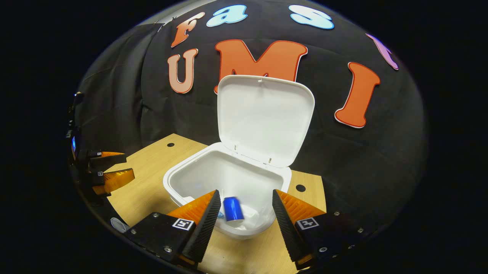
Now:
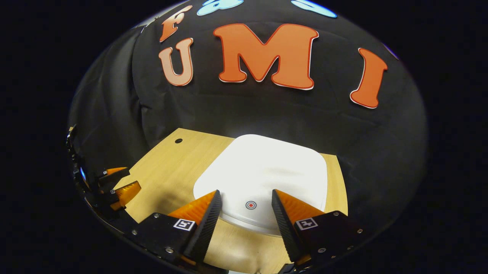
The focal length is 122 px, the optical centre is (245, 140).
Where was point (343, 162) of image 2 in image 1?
[327, 183]
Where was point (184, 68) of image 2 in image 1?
[186, 77]
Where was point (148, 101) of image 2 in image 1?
[150, 102]
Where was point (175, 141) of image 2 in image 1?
[167, 145]
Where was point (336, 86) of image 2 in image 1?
[322, 104]
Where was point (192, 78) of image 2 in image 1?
[191, 87]
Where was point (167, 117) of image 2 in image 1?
[164, 121]
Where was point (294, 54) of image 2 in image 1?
[282, 72]
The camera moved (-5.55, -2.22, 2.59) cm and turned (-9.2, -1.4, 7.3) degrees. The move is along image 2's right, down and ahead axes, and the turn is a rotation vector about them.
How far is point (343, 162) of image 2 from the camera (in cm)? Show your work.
Same point in image 1: (327, 183)
Lens distortion: too large to triangulate
Estimated depth ≈ 51.4 cm
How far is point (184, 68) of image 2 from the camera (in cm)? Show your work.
Same point in image 1: (186, 77)
Lens distortion: too large to triangulate
Estimated depth ≈ 43.2 cm
